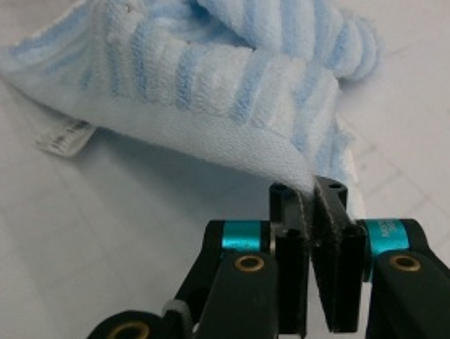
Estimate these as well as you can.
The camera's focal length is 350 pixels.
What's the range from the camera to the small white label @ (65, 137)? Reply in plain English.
I'd estimate 161 mm.
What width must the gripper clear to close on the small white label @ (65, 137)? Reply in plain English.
It's about 22 mm across.
